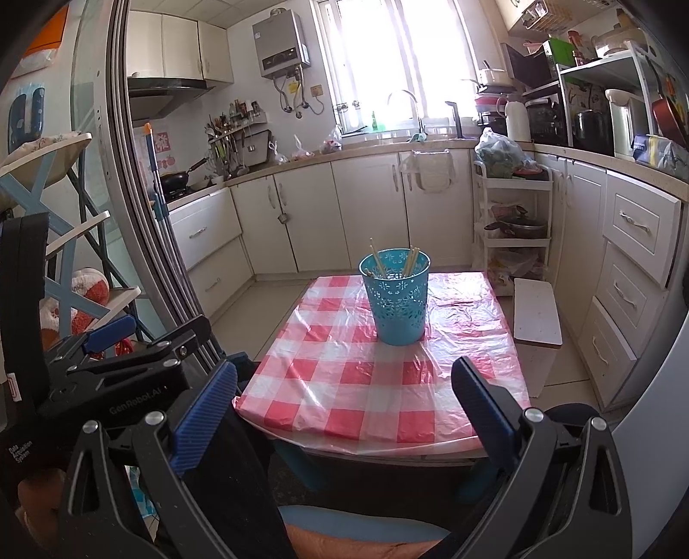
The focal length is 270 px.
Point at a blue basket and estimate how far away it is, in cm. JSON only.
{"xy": [398, 301], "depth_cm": 45.1}
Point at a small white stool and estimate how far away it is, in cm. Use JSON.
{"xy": [537, 321], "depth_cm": 67.8}
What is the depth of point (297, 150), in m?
1.697
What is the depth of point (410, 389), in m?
0.411
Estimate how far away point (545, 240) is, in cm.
97.7
